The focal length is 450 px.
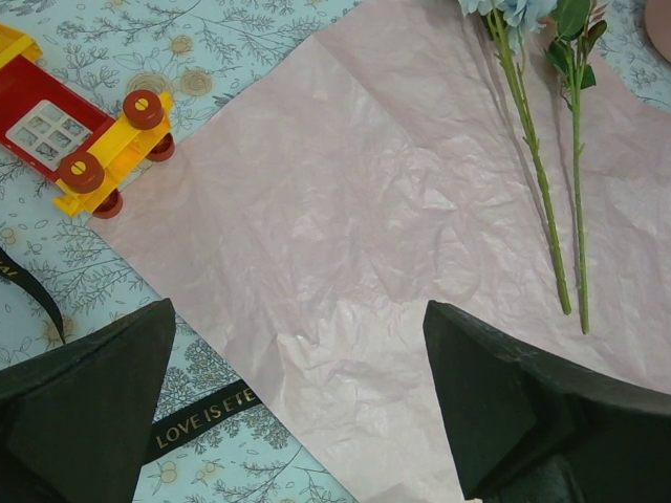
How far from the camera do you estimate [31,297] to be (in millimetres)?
320

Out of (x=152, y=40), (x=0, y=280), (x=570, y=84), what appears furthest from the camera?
(x=570, y=84)

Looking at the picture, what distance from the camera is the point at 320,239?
39.1 cm

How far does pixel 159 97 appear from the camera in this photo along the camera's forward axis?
0.34 meters

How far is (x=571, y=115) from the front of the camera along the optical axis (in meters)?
0.47

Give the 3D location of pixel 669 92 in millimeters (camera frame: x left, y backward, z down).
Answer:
(-392, -556, -187)

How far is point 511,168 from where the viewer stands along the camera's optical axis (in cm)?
46.2

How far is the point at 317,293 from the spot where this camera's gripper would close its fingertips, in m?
0.23

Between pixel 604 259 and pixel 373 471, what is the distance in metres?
0.31

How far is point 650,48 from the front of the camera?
0.56 metres

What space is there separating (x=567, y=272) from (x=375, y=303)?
0.20 meters

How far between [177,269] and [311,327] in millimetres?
118

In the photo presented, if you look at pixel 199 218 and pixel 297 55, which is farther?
pixel 297 55

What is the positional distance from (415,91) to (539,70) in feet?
0.51

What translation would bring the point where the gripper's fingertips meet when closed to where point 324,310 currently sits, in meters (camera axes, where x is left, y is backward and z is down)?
(-0.003, -0.229, 0.029)

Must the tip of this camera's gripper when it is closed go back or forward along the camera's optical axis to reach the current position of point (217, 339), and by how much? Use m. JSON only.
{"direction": "forward", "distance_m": 0.201}

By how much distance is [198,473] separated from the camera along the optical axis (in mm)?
327

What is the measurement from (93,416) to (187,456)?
0.893ft

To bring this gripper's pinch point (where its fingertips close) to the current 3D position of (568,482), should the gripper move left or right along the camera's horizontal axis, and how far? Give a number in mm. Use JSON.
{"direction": "right", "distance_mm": 48}

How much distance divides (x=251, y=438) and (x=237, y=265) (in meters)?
0.14

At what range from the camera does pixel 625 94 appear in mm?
535

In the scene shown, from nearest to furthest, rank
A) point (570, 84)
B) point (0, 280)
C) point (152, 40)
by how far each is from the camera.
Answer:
1. point (0, 280)
2. point (152, 40)
3. point (570, 84)

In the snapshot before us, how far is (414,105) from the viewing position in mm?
449

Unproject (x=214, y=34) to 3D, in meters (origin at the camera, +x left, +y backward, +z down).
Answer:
(0.112, -0.409, -0.201)

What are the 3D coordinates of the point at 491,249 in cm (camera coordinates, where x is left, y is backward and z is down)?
(-14.6, -43.4, -0.1)

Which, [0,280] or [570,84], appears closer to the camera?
[0,280]

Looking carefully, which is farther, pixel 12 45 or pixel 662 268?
pixel 662 268
